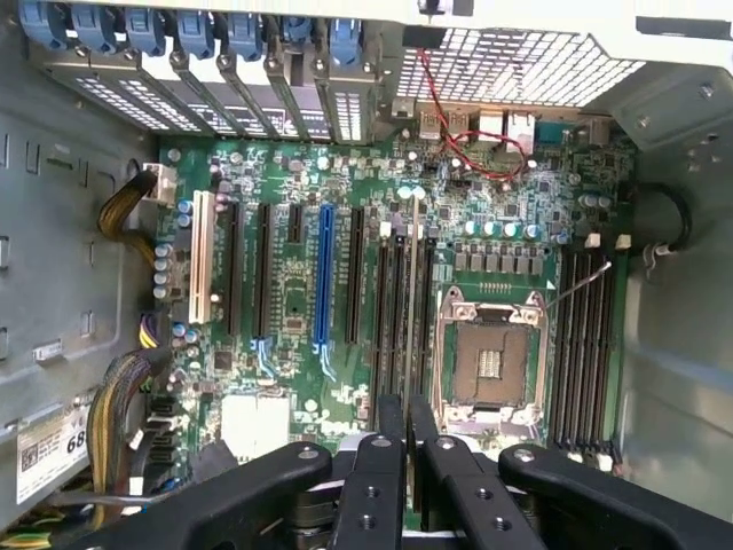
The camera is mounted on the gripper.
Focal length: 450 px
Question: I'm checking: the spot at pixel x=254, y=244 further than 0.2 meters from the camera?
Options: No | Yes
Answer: Yes

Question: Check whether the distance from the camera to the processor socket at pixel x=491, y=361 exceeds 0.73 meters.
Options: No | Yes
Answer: No

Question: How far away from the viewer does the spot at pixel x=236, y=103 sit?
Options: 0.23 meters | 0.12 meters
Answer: 0.23 meters

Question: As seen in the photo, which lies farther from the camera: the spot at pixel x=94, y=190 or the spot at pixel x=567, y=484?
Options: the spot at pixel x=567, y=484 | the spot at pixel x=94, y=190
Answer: the spot at pixel x=94, y=190

